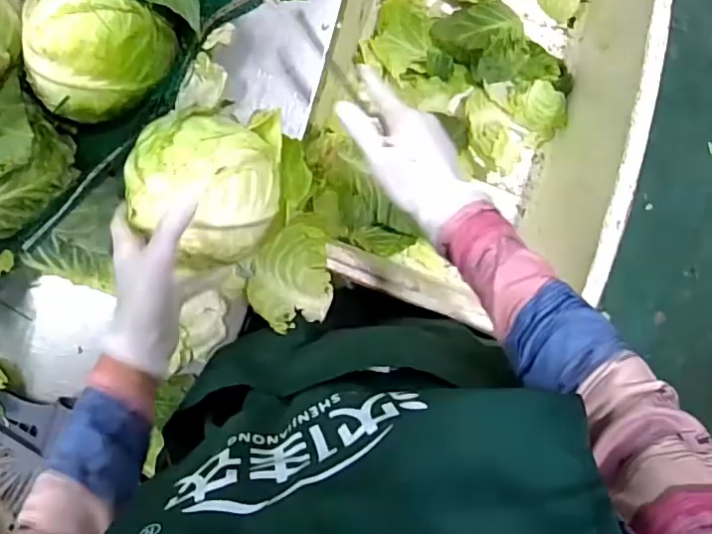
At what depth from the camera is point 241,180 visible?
47.9 centimetres

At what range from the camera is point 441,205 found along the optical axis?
18.35 inches

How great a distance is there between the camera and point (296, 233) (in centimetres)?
62.4

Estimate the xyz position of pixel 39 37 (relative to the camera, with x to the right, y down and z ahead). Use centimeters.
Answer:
(-26.2, -19.1, 43.7)

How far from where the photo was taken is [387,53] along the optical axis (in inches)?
38.65

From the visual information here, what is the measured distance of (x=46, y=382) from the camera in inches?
24.21

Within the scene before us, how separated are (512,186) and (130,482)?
0.83m

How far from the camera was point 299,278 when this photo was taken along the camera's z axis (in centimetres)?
63.5

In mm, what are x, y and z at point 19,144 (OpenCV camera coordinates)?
(-290, -102, 464)

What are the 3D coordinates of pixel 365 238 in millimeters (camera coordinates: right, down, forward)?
(15, -45, 979)

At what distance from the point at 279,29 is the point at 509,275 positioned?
0.35 m

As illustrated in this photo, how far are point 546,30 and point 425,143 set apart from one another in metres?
0.70

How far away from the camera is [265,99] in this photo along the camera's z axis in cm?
58.8

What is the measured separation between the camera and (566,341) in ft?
1.26

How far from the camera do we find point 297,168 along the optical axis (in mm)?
550

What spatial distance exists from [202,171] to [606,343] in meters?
0.33
